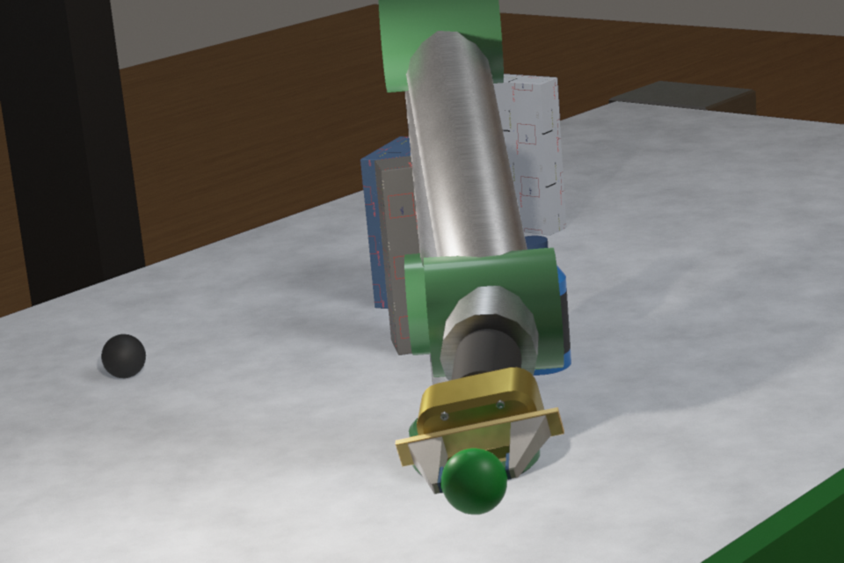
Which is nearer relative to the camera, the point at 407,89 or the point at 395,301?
the point at 407,89

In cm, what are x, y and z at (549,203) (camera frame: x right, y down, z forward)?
(14.5, -8.8, 215.7)

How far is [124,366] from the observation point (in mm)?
1806

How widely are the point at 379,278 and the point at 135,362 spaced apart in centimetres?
28.3

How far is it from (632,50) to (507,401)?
5761 mm

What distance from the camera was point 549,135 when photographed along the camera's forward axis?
2.140 m

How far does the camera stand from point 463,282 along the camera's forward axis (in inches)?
49.22

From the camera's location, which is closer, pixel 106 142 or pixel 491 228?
pixel 491 228

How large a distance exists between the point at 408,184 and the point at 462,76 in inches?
16.53

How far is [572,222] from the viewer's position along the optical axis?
221.2cm

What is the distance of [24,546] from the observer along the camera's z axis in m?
1.479

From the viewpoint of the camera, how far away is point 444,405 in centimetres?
112.1

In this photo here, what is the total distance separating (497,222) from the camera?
1291mm

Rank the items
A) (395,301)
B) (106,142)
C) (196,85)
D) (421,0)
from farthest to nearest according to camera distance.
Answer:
(196,85) > (106,142) > (395,301) > (421,0)

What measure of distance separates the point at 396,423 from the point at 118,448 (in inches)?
9.61

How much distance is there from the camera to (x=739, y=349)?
5.782 feet

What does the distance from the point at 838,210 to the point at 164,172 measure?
11.992ft

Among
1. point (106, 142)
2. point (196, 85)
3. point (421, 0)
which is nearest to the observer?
point (421, 0)

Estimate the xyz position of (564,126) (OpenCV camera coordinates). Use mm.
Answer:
(201, -219, 2676)

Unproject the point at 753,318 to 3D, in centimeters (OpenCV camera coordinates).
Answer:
(32.1, 3.6, 184.0)

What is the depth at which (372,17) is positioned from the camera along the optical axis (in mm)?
7898

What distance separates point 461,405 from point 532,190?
1.064 m

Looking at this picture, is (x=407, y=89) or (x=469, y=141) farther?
(x=407, y=89)
